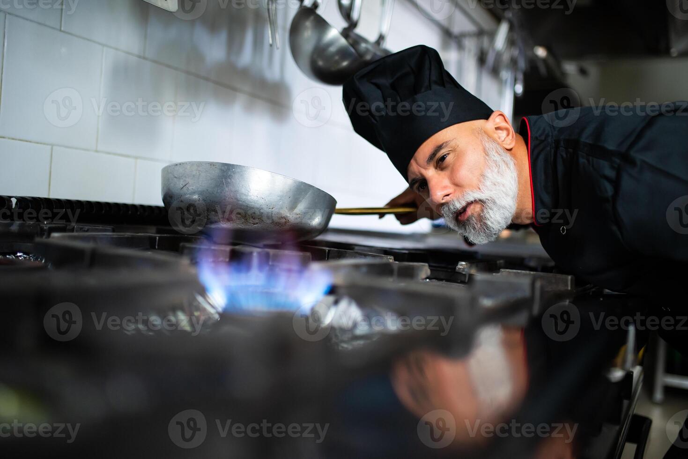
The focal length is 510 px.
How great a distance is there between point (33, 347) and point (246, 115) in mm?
917

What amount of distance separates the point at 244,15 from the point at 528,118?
2.12 feet

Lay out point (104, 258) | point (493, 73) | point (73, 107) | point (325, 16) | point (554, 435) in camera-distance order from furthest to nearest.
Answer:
point (493, 73), point (325, 16), point (73, 107), point (104, 258), point (554, 435)

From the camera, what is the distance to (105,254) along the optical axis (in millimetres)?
366

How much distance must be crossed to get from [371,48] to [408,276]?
2.50ft

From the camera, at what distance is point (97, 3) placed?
31.5 inches

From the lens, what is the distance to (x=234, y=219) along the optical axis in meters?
0.57

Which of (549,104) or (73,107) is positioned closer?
(73,107)

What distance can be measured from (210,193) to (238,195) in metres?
0.03

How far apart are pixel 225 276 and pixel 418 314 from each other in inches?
6.1

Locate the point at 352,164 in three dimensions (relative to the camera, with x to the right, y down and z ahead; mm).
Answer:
(27, -199, 1548)

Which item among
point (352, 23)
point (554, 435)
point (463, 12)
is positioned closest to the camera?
point (554, 435)

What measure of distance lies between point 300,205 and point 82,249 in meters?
0.26

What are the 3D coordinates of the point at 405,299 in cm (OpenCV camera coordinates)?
(5, 6, 41)

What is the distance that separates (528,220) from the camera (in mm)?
854

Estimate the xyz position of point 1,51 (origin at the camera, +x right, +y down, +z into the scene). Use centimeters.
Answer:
(-47, -24, 70)

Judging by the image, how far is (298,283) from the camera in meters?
0.42

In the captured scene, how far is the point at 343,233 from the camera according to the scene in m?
1.17

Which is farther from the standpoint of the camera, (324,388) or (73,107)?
(73,107)

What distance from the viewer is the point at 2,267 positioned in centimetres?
36

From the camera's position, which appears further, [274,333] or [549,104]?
[549,104]

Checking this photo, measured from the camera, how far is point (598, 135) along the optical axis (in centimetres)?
64

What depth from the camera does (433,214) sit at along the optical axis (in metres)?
0.99
